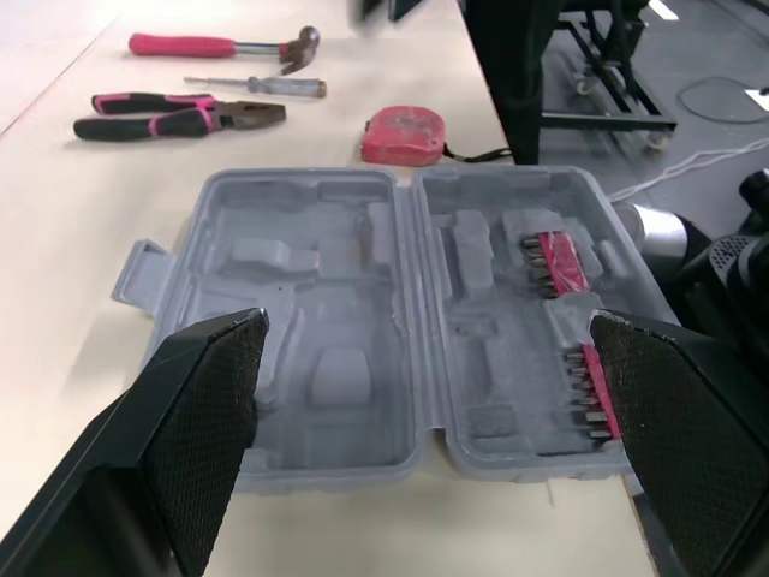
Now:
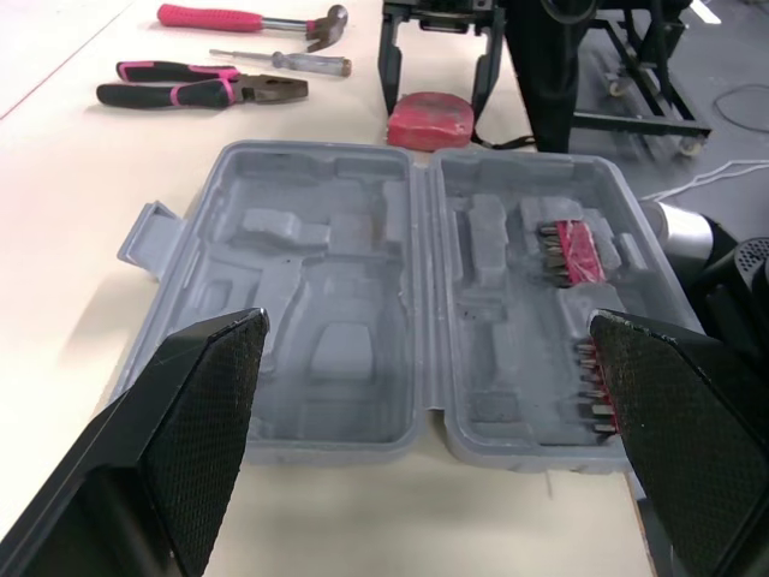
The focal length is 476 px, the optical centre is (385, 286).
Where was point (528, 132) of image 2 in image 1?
[503, 145]
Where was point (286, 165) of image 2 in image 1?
[271, 192]
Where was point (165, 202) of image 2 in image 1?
[154, 239]
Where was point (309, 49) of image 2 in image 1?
[283, 72]
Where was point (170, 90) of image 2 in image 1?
[148, 122]
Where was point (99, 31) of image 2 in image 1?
[70, 64]
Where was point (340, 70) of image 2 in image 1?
[316, 92]
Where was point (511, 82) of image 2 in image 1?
[482, 92]
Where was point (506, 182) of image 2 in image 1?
[487, 196]
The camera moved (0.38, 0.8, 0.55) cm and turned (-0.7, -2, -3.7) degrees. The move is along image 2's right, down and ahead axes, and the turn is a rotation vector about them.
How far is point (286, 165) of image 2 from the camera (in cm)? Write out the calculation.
Match in image 1: (271, 192)
Lens distortion: small
With the camera's turn undone = (271, 192) rotated by (0.7, 2, 3.7) degrees = (295, 180)
Parallax in y = 180 - 165 = 15 px
Pixels from centre = 180 - 286 = -106 px
Depth = (focal length * move down - pixels from centre * move ahead) / parallax = (476 * 0.8 - (-106) * 0.55) / 15 = (380.8 - (-58.3)) / 15 = 439.1 / 15 = 29.3 cm
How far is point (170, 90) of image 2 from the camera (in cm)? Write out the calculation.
Match in image 1: (148, 122)
Lens distortion: small
With the camera's turn undone = (148, 122) rotated by (0.7, 2, 3.7) degrees = (178, 104)
Parallax in y = 104 - 90 = 14 px
Pixels from centre = 104 - 286 = -182 px
Depth = (focal length * move down - pixels from centre * move ahead) / parallax = (476 * 0.8 - (-182) * 0.55) / 14 = (380.8 - (-100.1)) / 14 = 480.9 / 14 = 34.4 cm
